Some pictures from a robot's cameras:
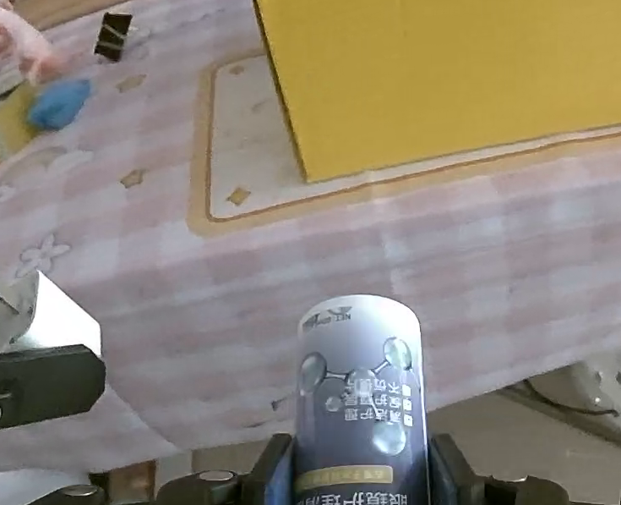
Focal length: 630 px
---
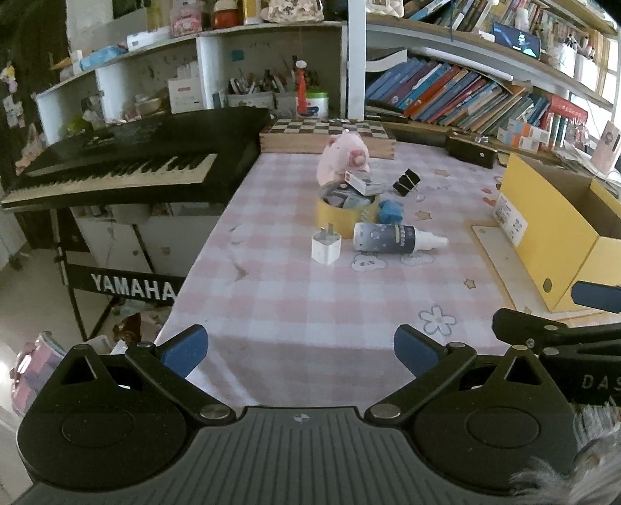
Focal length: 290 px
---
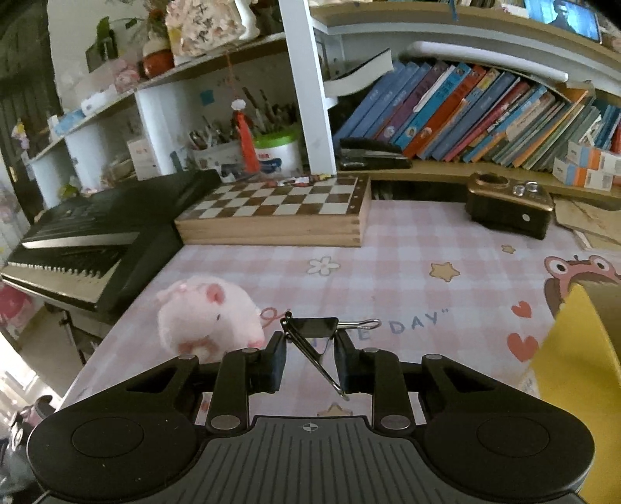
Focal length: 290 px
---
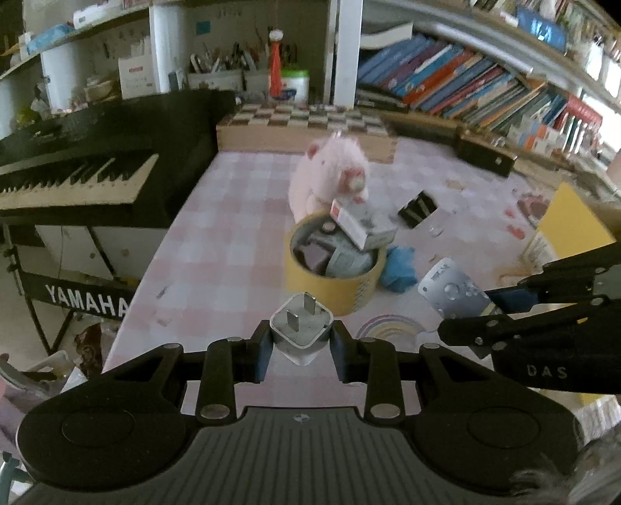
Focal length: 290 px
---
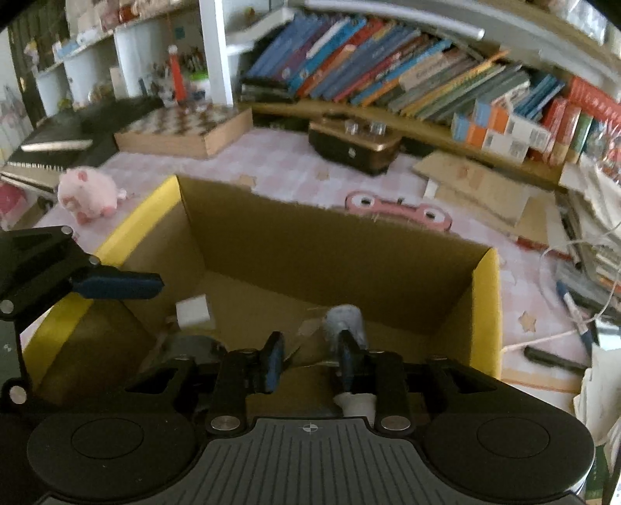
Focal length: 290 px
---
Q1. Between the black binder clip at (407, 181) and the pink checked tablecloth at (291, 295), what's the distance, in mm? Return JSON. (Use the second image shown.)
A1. {"estimate_mm": 275}

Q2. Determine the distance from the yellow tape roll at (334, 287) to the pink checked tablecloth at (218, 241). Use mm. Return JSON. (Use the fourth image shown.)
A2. {"estimate_mm": 141}

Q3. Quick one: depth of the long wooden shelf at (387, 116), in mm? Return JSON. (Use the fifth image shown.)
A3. {"estimate_mm": 483}

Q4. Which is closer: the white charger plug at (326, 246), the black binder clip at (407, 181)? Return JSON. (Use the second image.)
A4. {"estimate": "white charger plug"}

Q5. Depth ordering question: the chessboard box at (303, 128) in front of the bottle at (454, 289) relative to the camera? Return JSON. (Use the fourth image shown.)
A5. {"estimate": false}

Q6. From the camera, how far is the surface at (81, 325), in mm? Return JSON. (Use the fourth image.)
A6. {"estimate_mm": 933}

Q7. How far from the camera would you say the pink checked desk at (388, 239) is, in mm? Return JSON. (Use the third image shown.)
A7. {"estimate_mm": 368}

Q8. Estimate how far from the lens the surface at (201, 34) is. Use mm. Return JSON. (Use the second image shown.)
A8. {"estimate_mm": 580}

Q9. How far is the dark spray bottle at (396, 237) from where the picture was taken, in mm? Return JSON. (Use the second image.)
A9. {"estimate_mm": 318}

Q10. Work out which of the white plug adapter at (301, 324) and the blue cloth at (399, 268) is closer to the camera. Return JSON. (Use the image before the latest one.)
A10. {"estimate": "white plug adapter"}

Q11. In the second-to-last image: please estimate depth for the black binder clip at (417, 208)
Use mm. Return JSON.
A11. {"estimate_mm": 301}

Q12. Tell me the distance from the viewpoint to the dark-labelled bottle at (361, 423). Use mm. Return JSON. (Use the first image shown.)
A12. {"estimate_mm": 125}

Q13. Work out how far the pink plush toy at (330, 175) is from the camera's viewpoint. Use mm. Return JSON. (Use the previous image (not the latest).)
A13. {"estimate_mm": 238}

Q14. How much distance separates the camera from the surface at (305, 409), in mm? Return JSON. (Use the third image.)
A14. {"estimate_mm": 202}

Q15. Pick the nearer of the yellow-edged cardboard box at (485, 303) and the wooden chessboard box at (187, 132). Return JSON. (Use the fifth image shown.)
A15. {"estimate": "yellow-edged cardboard box"}

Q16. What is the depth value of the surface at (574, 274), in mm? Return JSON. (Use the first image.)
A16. {"estimate_mm": 354}

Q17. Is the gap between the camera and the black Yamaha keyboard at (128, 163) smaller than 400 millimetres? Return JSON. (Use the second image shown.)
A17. {"estimate": false}

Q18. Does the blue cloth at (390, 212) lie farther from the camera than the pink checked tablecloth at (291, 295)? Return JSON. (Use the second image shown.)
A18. {"estimate": true}

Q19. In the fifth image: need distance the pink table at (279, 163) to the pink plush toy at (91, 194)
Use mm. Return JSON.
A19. {"estimate_mm": 290}

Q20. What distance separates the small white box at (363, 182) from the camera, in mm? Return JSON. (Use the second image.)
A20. {"estimate_mm": 353}

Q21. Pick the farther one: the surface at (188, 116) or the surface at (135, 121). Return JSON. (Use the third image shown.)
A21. {"estimate": "surface at (135, 121)"}

